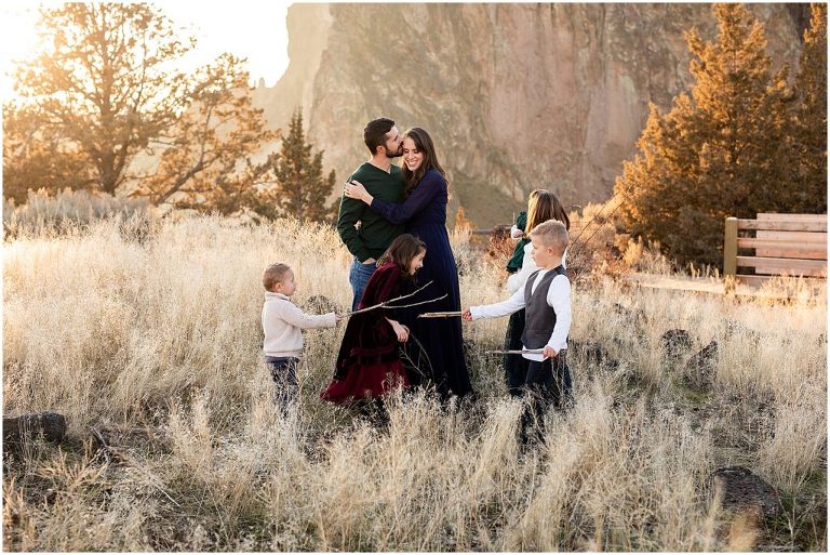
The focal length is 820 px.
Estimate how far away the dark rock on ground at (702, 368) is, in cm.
644.9
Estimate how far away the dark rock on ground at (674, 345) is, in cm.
700.2
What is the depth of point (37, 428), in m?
4.41
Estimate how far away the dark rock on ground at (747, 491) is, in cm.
384.6
